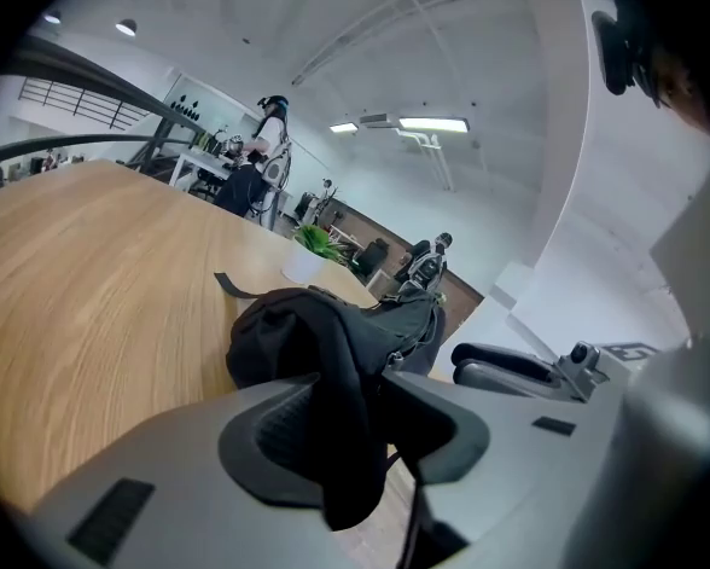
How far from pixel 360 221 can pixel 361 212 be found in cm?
25.6

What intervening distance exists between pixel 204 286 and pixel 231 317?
73 millimetres

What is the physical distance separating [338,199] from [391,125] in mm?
2670

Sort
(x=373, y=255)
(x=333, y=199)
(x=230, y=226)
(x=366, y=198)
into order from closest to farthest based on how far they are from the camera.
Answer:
(x=230, y=226)
(x=373, y=255)
(x=366, y=198)
(x=333, y=199)

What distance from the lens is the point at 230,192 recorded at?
118.2 cm

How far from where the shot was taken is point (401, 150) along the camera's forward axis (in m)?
3.490

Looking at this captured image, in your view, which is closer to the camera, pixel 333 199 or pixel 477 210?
pixel 477 210

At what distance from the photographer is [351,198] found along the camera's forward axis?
180.68 inches

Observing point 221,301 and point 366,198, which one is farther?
point 366,198

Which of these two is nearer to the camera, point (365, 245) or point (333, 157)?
point (365, 245)

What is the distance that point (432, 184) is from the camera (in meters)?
3.322

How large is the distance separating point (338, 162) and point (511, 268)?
5.265 metres

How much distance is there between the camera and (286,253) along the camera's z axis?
604 mm

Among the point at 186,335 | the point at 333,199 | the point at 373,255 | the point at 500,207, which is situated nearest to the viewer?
the point at 186,335

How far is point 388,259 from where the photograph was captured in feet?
11.995

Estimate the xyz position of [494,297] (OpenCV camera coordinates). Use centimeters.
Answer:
(202.0, 19.1, 228.9)

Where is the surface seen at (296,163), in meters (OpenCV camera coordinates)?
(-1.665, -3.494, 4.551)

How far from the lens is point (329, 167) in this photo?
494.5cm

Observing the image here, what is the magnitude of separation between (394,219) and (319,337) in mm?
3983

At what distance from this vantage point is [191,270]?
0.241m

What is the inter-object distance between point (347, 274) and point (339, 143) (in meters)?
5.680

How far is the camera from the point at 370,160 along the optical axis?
14.701ft

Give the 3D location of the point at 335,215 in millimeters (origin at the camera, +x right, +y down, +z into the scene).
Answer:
(-538, -1888, 4789)
